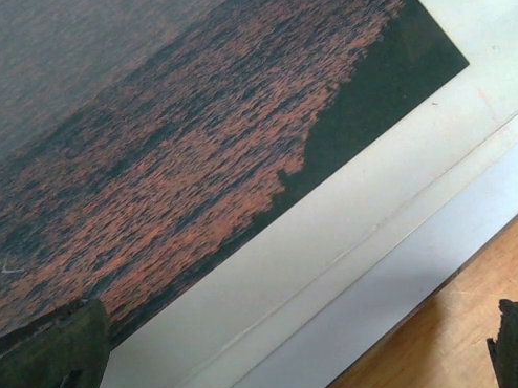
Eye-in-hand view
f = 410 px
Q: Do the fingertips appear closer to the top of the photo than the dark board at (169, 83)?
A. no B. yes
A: A.
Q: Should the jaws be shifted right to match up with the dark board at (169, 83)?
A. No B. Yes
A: A.
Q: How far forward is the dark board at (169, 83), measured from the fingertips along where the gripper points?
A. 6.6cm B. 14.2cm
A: A.
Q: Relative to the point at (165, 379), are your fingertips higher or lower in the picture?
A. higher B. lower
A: A.
